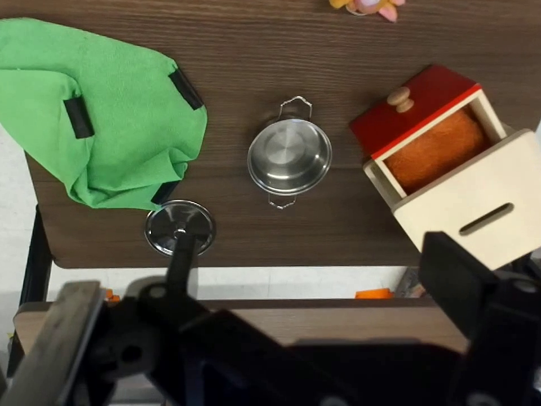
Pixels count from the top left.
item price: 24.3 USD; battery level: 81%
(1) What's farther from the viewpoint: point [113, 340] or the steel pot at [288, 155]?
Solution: steel pot at [288, 155]
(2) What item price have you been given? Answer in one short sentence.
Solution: The item price is 24.3 USD.
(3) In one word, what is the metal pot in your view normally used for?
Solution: Cooking
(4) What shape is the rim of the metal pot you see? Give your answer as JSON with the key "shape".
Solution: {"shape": "round"}
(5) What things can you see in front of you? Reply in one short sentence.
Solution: I can see a green cloth, a metal pot, a lid, a wooden box with a red-fronted drawer, and part of a flower-like item on a dark table.
